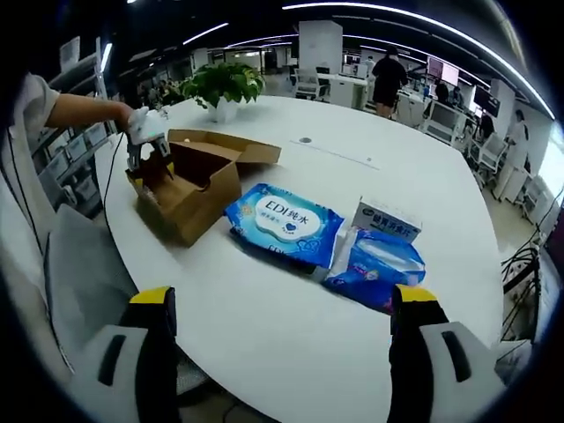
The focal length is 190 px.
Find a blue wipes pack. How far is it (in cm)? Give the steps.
Position in the image: (275, 219)
Edge pixels: (231, 204), (335, 241)
Span in the image = sqrt((335 - 231)**2 + (241 - 204)**2) = 110 px
Physical span ~ 17.6 cm
Distance = focal length * physical span / span in the image = 190 * 17.6 / 110 = 30.4 cm
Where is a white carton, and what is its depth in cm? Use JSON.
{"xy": [374, 215], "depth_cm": 27.5}
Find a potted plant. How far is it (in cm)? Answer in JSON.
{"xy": [218, 87], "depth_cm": 61.7}
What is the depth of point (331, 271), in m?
0.236
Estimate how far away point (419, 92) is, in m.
3.285
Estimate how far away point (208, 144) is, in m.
0.527
